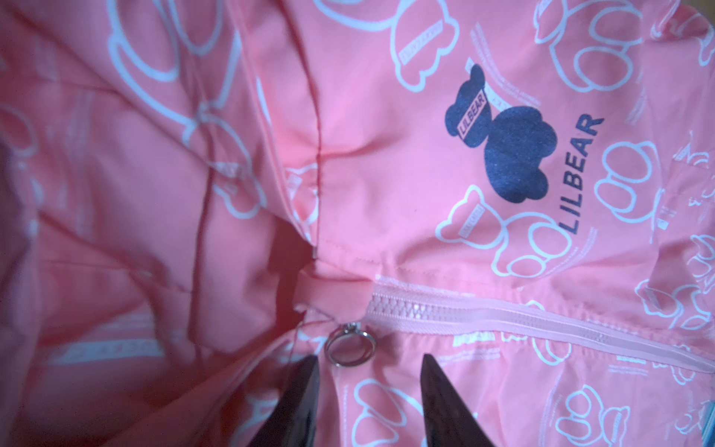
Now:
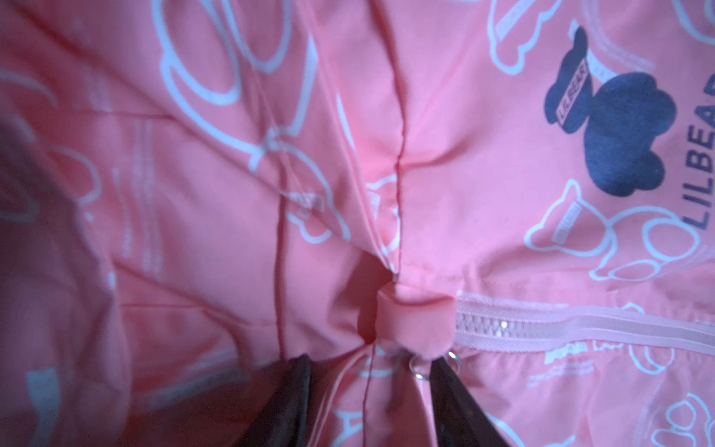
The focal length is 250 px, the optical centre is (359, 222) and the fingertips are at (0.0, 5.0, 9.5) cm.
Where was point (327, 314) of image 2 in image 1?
[243, 288]
